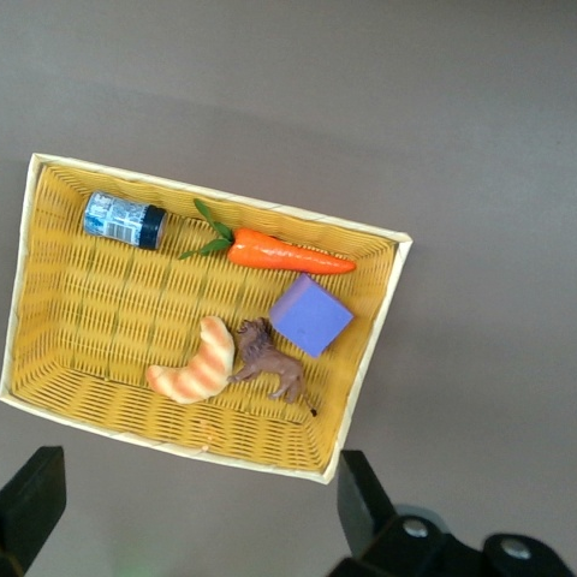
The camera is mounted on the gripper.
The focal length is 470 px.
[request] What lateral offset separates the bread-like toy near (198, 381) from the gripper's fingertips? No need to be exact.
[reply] Left by 3 centimeters.
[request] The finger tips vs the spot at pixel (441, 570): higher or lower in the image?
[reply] Higher.
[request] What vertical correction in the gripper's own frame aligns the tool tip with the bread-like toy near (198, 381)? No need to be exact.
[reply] Down by 9 centimeters.
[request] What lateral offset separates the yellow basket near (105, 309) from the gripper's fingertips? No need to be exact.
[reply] Left by 14 centimeters.
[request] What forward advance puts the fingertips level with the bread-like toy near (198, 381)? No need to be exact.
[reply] 36 centimeters.
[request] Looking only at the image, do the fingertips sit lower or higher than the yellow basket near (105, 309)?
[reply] Lower.
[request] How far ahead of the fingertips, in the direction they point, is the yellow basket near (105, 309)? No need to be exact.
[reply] 39 centimeters.
